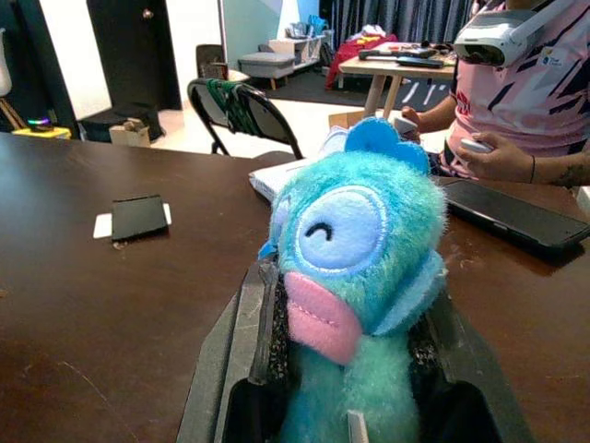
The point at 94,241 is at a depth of 43.9 cm.
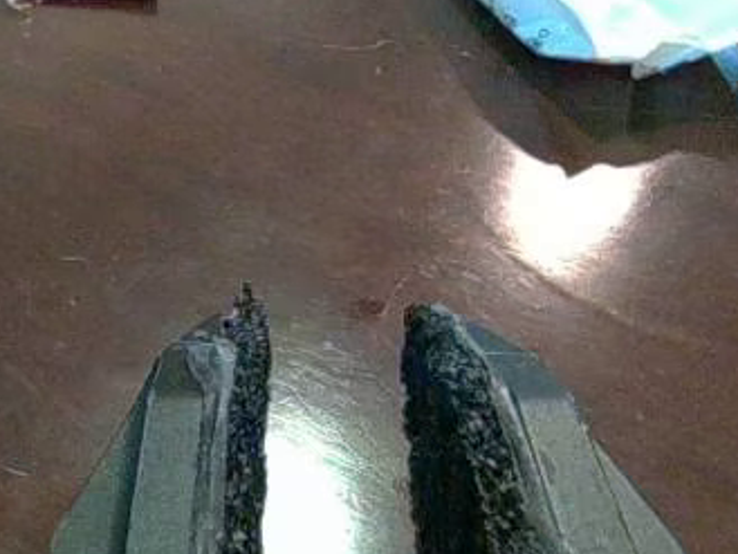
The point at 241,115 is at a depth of 31.9 cm.
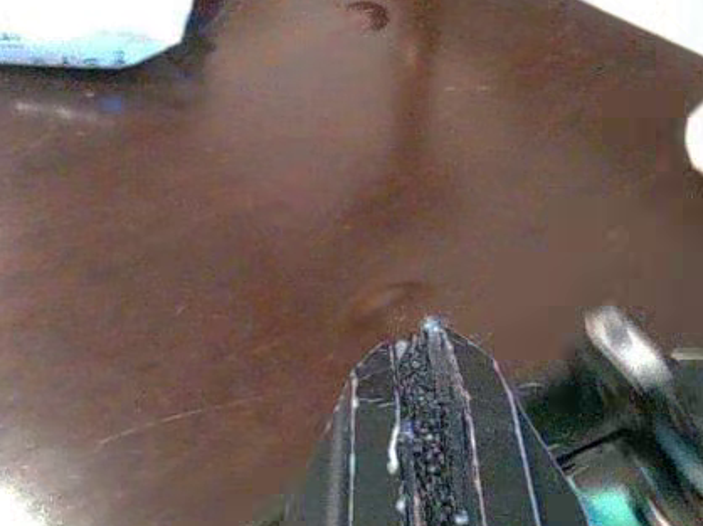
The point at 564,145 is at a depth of 38.3 cm.
